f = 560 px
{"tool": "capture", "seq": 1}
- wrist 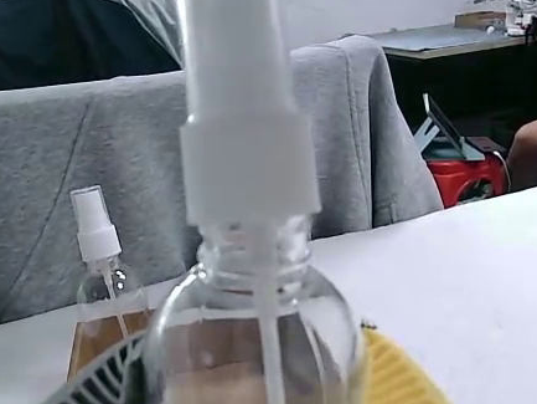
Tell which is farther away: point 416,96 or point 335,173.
point 416,96

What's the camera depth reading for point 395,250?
52 cm

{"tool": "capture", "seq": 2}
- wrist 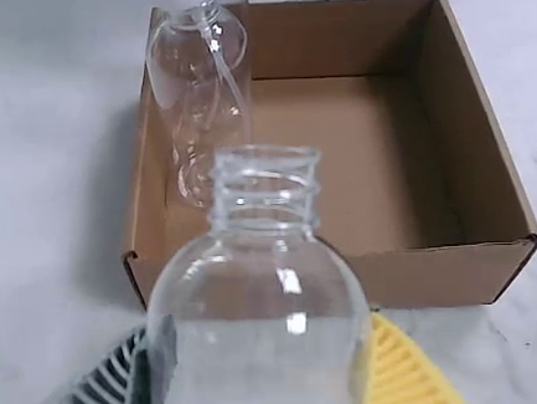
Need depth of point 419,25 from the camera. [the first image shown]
227 cm

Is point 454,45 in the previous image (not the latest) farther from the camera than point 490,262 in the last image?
yep

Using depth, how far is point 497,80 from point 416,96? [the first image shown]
28 cm

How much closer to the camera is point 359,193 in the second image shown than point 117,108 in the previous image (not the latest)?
14 cm

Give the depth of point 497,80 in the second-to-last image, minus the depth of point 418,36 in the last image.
164 cm

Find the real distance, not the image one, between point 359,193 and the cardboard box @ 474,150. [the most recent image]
6 cm

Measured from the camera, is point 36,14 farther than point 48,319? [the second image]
yep

